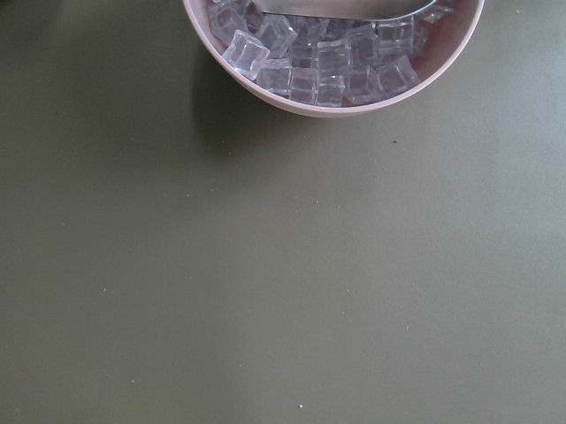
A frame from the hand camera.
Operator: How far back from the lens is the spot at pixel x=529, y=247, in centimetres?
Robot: Depth: 34.9 centimetres.
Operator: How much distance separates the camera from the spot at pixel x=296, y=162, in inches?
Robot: 13.6 inches, roughly.
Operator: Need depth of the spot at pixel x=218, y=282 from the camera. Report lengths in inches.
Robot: The spot at pixel x=218, y=282 sits about 13.2 inches away.
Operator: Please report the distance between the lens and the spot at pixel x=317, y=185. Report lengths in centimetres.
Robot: Depth: 34.4 centimetres.
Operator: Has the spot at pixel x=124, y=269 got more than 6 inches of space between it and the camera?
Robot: yes
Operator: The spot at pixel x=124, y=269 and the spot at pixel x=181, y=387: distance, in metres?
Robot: That's roughly 0.106 metres.
